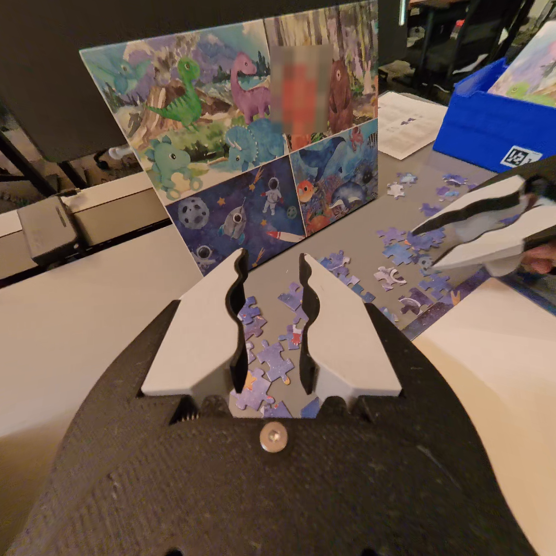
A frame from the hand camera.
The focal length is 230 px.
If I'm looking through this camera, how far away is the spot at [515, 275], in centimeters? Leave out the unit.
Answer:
28.7
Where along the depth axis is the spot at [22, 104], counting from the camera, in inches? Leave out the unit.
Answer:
6.7
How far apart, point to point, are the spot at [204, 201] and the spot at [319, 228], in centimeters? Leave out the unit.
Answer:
16.8
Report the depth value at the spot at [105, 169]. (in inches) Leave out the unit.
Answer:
69.2
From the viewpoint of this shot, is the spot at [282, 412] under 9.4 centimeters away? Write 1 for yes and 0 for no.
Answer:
0
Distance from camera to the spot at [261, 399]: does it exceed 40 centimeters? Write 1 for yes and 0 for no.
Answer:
0
